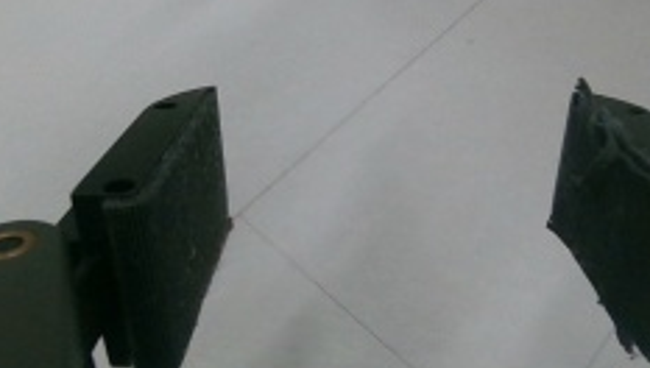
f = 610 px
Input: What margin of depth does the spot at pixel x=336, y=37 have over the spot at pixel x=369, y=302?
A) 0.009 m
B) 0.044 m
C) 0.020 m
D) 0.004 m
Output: B)
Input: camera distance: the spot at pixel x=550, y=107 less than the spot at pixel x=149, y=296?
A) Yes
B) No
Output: B)
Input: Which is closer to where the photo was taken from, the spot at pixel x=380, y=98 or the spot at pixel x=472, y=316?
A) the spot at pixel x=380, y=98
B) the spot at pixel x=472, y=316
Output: B)
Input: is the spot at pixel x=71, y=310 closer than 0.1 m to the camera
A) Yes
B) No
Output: A)
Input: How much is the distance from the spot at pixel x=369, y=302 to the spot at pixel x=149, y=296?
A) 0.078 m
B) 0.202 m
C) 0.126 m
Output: A)
